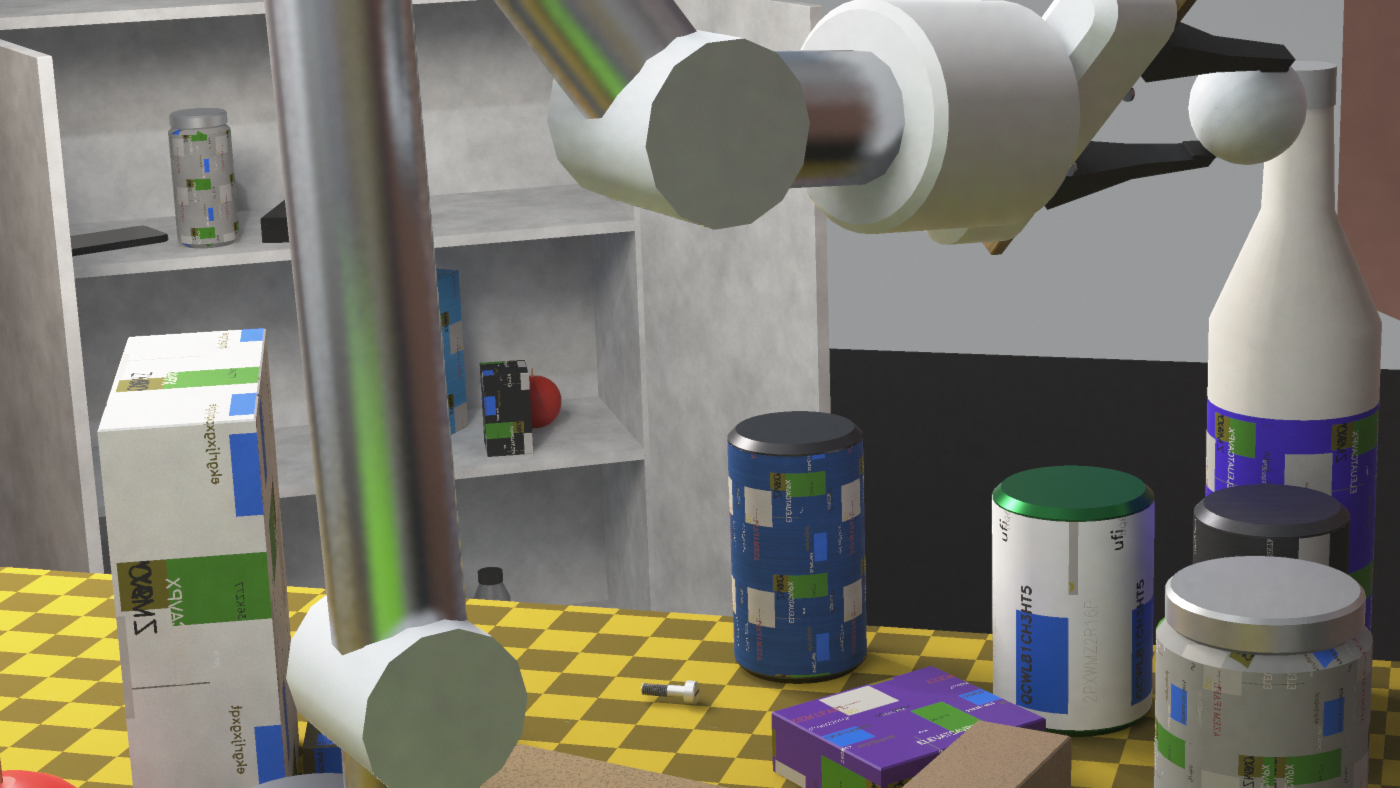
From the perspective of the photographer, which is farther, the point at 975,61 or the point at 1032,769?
the point at 1032,769

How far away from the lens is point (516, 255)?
314.9 cm

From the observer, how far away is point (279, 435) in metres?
3.10

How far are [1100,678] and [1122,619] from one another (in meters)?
0.03

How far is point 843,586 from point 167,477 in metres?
0.37

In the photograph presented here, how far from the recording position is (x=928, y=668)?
118.3cm

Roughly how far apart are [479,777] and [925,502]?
3.85m

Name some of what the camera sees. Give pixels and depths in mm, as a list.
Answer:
- can [797, 546]: 1226 mm
- jar [1262, 677]: 967 mm

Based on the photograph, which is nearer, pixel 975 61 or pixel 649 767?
pixel 975 61

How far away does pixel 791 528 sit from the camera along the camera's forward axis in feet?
4.01

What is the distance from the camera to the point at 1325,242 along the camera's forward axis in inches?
44.26

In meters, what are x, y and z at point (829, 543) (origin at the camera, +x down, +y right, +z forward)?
(0.072, 0.062, 1.229)

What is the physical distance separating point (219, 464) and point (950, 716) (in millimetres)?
342

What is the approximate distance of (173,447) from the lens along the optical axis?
1.00 meters

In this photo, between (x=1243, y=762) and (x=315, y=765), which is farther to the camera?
(x=315, y=765)

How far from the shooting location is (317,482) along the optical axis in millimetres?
731

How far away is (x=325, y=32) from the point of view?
684 millimetres

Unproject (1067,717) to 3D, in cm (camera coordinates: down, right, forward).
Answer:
(14.8, 16.8, 116.8)
